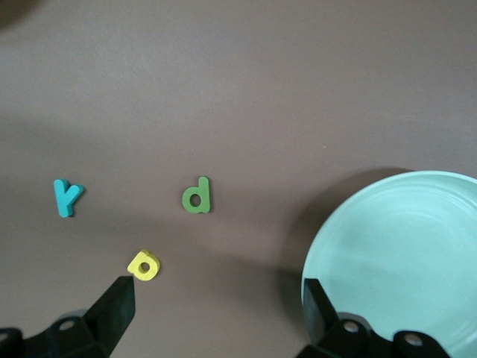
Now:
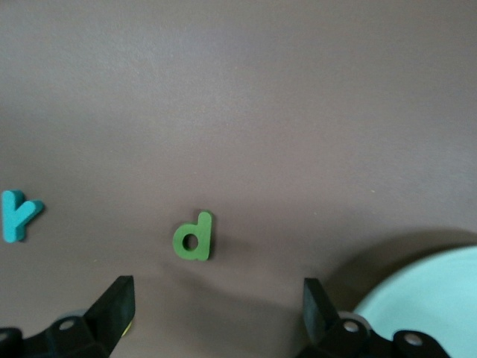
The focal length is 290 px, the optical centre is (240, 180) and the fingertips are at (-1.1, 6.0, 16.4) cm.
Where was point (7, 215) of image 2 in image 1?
[60, 197]
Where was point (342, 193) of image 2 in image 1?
[301, 151]
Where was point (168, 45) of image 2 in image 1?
[160, 56]
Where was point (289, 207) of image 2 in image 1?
[264, 166]
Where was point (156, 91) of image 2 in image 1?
[155, 92]
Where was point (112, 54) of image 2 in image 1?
[119, 68]
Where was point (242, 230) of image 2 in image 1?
[232, 187]
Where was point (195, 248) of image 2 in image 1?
[199, 204]
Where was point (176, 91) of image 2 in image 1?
[170, 90]
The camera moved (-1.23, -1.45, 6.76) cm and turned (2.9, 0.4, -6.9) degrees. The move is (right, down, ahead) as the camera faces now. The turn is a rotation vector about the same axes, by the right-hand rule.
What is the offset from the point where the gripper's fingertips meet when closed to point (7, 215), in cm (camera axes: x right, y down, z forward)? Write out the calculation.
Match in image 1: (60, 197)
Lens distortion: small
Without the rotation = (60, 197) rotated by (-2.9, -0.4, 6.9) degrees = (55, 190)
Disparity in x = 55 - 7 = 48 px
Pixels from centre = 55 - 240 = -185 px
Depth = (focal length * move right - pixels from centre * move ahead) / disparity = (290 * (-1.23) - (-185) * 6.76) / 48 = (-356.7 - (-1250.6)) / 48 = 893.9 / 48 = 18.6 cm
Right of the camera ~ -15.1 cm
Down from the camera ~ 2.3 cm
Offset = (right, down, depth) - fingertips = (-15.1, 2.3, 18.6) - (-1.1, 6.0, 16.4) = (-14.0, -3.7, 2.2) cm
Would closing now pinch that exact spot? no
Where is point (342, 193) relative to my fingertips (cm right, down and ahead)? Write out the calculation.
Match in image 1: (301, 151)
Lens distortion: small
Without the rotation = (301, 151) rotated by (-2.9, -0.4, 6.9) degrees = (301, 173)
Disparity in x = 301 - 342 = -41 px
Pixels from centre = 301 - 240 = 61 px
Depth = (focal length * move right - pixels from centre * move ahead) / disparity = (290 * (-1.23) - 61 * 6.76) / (-41) = (-356.7 - 412.36) / (-41) = -769.06 / (-41) = 18.8 cm
Right of the camera = (x - centre x) * depth / focal length = (342 - 240) * 18.8 / 290 = 6.6 cm
Down from the camera = (y - centre y) * depth / focal length = (193 - 180) * 18.8 / 290 = 0.8 cm
Offset = (right, down, depth) - fingertips = (6.6, 0.8, 18.8) - (-1.1, 6.0, 16.4) = (7.7, -5.2, 2.4) cm
Would closing now pinch that exact spot? no
